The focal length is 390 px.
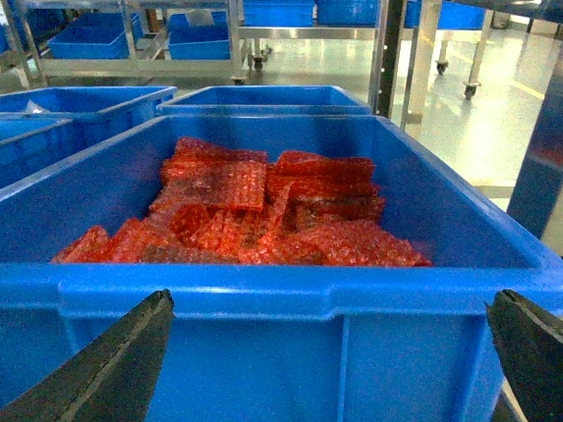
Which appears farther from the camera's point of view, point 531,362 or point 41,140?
point 41,140

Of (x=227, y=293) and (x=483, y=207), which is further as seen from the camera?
(x=483, y=207)

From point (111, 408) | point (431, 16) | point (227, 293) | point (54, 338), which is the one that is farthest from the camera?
point (431, 16)

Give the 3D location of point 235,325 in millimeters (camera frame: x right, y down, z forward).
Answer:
(-22, 55, 190)

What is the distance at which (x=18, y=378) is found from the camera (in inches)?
8.40

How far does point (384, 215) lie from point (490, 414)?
308mm

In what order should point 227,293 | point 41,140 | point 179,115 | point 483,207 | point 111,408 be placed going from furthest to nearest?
1. point 179,115
2. point 41,140
3. point 483,207
4. point 227,293
5. point 111,408

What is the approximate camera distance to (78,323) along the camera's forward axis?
0.189 meters

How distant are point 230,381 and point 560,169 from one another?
0.834 ft

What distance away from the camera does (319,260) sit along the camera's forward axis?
0.334 metres

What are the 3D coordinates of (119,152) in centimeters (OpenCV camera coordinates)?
(-18.3, -6.6, 45.2)

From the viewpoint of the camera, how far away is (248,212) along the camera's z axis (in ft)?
1.520

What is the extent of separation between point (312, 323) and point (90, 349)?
4.93 inches

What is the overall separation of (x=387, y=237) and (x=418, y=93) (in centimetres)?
60.5

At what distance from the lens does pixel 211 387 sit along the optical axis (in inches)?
8.24

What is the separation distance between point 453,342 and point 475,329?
1.2cm

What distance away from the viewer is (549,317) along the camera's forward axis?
0.086 metres

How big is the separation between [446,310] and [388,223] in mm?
314

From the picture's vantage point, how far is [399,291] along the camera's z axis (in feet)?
0.563

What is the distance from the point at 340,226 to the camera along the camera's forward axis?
15.03 inches

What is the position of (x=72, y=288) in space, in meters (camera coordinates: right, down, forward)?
(-0.092, 0.034, 0.176)

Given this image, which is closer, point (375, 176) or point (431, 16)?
point (375, 176)

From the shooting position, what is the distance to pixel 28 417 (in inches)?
2.43
